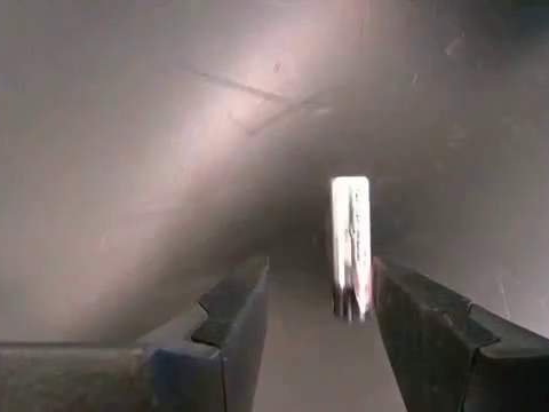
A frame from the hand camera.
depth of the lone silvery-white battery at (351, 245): 12.9 cm
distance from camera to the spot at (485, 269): 13.8 cm
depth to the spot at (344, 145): 13.5 cm
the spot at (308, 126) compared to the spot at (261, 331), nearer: The spot at (261, 331)
